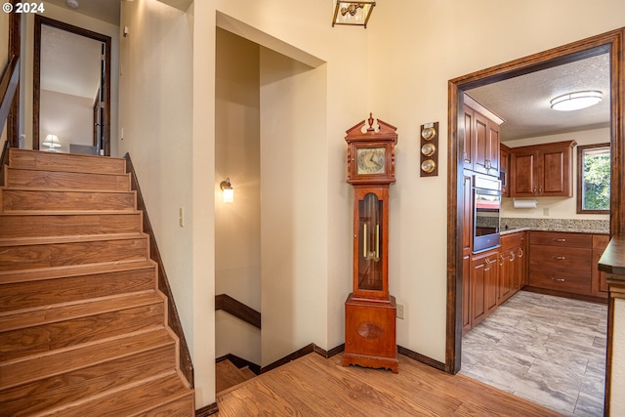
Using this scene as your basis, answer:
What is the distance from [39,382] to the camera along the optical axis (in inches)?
59.0

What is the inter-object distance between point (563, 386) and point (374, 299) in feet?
4.92

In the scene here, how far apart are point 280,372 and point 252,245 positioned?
1912 mm

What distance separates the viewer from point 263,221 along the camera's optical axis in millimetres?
3125

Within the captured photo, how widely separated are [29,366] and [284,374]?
1.52 meters

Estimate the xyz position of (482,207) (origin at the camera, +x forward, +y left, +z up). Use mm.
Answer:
(3195, -1912, 11)

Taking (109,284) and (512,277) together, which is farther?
(512,277)

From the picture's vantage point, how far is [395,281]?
254 cm

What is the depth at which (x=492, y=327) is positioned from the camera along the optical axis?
318 cm

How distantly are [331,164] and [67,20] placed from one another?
4622 millimetres

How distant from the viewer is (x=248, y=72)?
12.5 ft

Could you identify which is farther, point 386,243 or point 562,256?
point 562,256

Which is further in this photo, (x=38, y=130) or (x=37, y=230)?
(x=38, y=130)

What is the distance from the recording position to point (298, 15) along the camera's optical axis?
7.33 feet

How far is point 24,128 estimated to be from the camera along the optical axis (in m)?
3.77

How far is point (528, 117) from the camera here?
4.19 meters

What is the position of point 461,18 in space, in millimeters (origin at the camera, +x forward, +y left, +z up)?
(2154, -1127, 1441)

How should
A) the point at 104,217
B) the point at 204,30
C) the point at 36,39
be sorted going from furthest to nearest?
the point at 36,39
the point at 104,217
the point at 204,30

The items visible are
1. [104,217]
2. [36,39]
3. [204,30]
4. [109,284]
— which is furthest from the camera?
[36,39]

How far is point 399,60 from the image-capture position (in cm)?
251

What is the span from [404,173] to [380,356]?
1505 mm

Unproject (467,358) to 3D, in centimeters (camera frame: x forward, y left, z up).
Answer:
(249, -135, -131)

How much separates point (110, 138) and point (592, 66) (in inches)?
237
